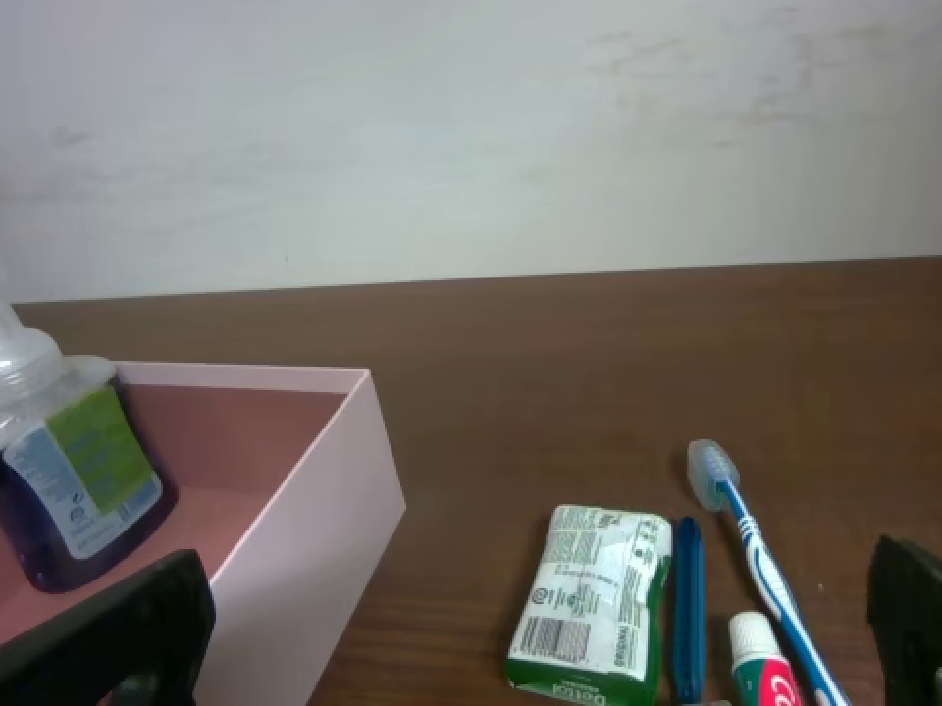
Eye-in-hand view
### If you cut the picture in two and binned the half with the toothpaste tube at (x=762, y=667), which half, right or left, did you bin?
right

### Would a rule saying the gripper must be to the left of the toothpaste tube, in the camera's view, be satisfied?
yes

